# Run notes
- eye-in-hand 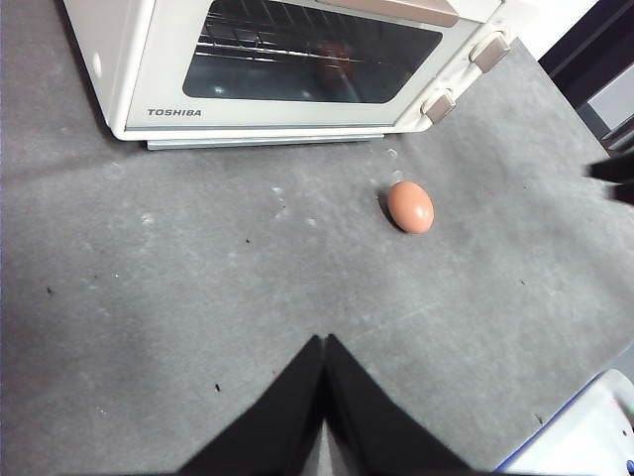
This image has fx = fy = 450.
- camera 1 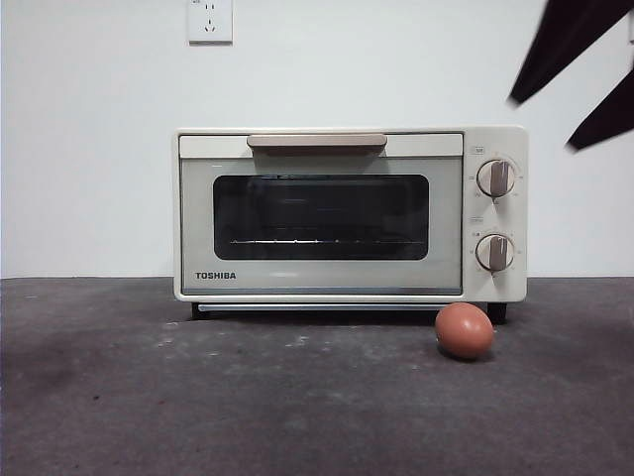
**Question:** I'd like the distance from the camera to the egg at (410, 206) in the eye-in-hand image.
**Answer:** Around 18.5 in.

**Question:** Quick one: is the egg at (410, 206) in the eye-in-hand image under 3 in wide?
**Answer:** Yes.

